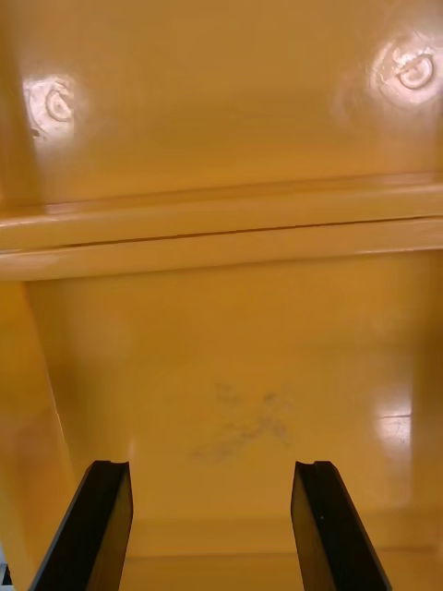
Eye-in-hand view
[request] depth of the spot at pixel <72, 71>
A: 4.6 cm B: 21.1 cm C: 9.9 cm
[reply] B
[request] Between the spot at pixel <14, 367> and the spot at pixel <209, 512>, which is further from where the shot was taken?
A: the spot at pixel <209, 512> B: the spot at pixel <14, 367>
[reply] A
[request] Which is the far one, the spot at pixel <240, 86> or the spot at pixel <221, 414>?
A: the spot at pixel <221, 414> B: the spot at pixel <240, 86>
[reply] A
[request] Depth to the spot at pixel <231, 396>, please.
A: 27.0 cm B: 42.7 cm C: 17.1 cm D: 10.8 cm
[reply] A
